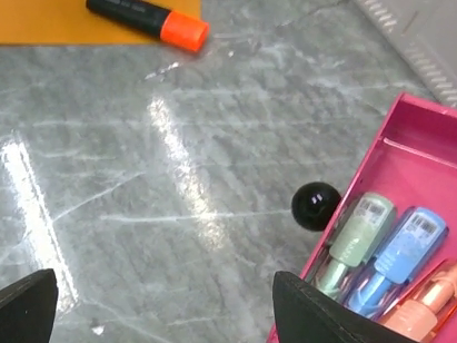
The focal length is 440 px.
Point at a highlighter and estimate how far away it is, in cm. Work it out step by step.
Pixel: (175, 28)
Endpoints: (141, 31), (151, 3)
Size in pixels = sqrt((151 - 141)**2 + (31 - 3)**2) = 30 px
Physical size ~ 2.5 cm
Depth = focal length * physical size / size in pixels = 440 * 2.5 / 30 = 36.7 cm
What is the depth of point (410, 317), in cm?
23.8
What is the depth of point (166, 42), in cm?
36.8
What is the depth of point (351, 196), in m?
0.25
